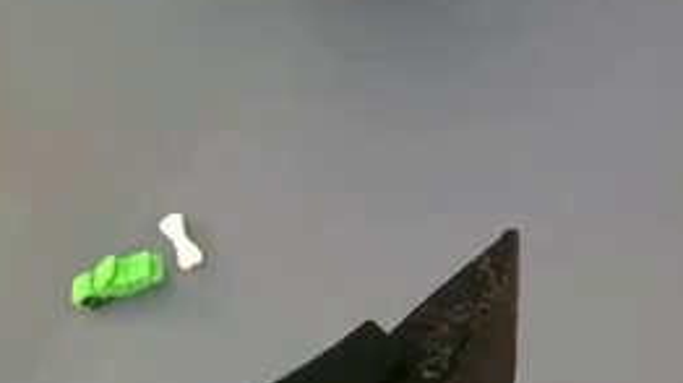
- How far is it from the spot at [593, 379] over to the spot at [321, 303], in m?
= 0.105
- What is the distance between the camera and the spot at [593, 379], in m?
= 0.287
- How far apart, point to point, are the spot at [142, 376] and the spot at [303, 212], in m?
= 0.082
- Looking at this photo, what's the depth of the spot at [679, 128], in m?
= 0.321
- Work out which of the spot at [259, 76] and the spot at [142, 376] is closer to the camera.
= spot at [142, 376]
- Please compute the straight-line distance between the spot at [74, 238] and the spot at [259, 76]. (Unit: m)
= 0.100
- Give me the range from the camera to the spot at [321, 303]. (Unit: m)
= 0.332
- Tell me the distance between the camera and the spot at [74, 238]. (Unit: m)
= 0.379
